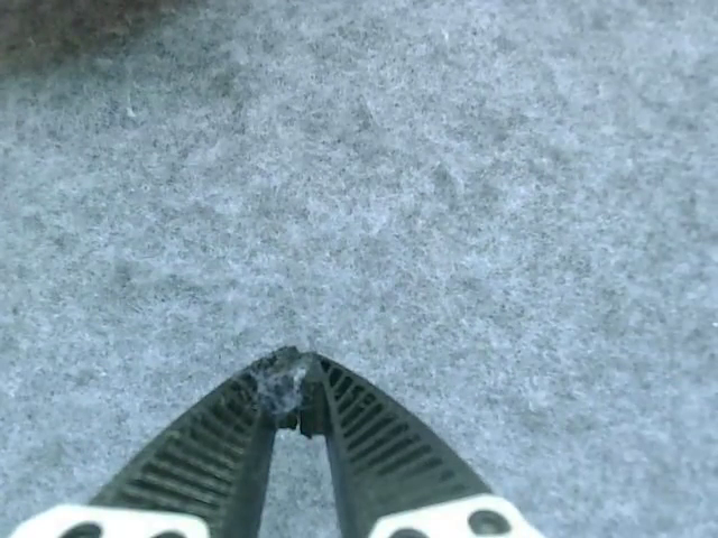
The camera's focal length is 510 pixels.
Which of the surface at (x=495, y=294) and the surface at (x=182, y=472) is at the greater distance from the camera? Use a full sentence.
Comparing how far the surface at (x=495, y=294) and the surface at (x=182, y=472) are from the camera, the farther is the surface at (x=495, y=294).
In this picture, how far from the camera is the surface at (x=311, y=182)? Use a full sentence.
The distance from the camera to the surface at (x=311, y=182) is 0.148 metres.
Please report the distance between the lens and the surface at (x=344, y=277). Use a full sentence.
Measured from the camera, the surface at (x=344, y=277) is 0.143 metres away.
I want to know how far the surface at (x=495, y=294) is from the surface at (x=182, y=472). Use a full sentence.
Going straight from the surface at (x=495, y=294) to the surface at (x=182, y=472) covers 0.088 metres.
